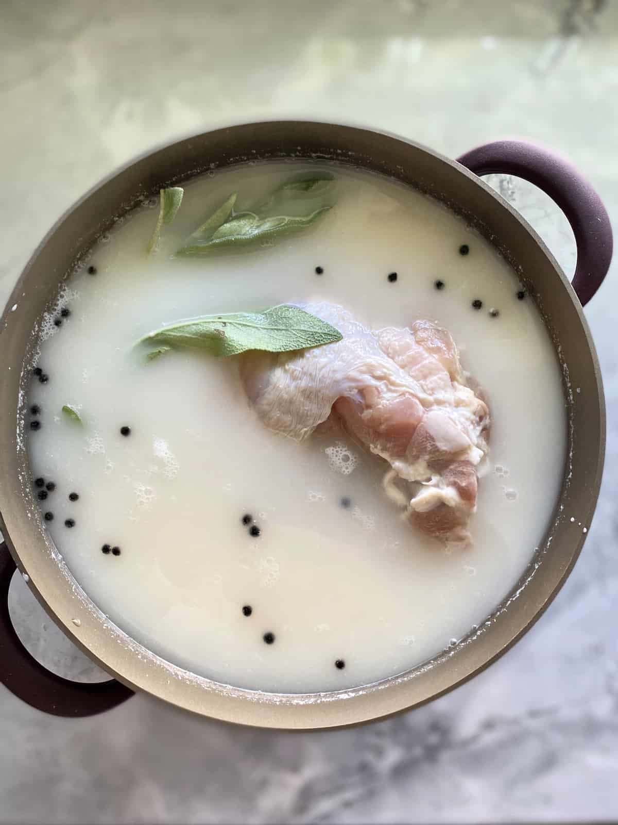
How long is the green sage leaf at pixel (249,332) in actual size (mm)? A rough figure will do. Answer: approximately 85 mm
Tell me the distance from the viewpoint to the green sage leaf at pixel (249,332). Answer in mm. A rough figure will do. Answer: approximately 470 mm
